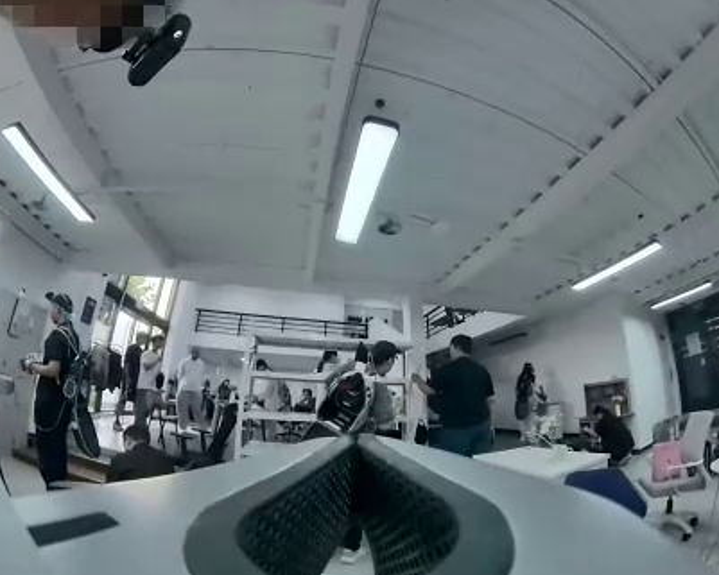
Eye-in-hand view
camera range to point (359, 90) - 1.46 meters.
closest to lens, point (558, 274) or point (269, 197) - Point (269, 197).
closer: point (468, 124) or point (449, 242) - Point (468, 124).
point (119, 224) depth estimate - 2.50 meters.
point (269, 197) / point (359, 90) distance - 1.25 meters.
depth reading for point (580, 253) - 2.98 meters.
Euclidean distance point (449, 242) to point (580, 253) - 1.84 meters.
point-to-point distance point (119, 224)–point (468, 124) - 3.60 meters.
